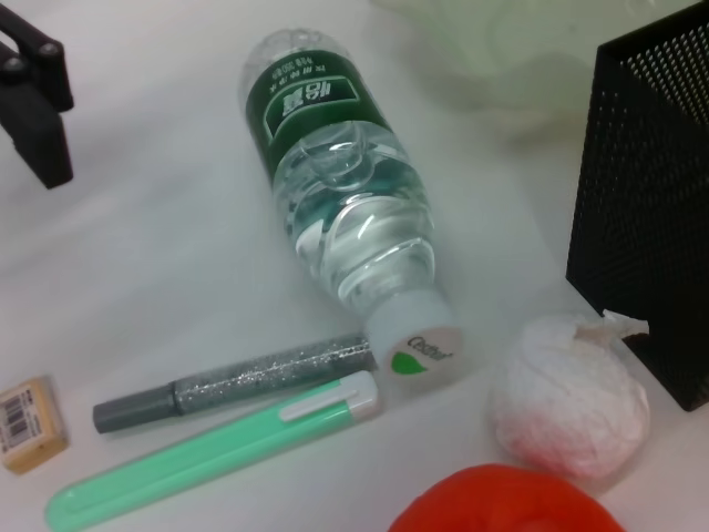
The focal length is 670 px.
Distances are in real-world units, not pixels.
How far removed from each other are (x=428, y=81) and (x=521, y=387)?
8.22 inches

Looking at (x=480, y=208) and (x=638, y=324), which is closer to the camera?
(x=638, y=324)

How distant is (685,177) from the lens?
18.1 cm

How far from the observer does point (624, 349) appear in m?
0.256

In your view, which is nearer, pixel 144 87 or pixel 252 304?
pixel 252 304

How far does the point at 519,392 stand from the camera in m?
0.218

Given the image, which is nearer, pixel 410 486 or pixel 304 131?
pixel 410 486

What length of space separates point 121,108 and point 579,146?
26.0cm

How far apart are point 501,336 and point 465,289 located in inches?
1.06

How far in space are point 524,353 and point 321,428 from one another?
0.079 meters

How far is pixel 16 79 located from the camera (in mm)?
220

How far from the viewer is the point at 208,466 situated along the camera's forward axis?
245 mm

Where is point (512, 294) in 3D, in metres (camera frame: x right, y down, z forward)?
(0.062, 0.011, 0.279)

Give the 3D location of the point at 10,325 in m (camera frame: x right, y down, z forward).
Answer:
(-0.161, 0.027, 0.310)

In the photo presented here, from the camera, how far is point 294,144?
27.0 centimetres

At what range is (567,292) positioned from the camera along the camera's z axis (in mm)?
275

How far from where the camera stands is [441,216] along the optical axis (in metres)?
0.310
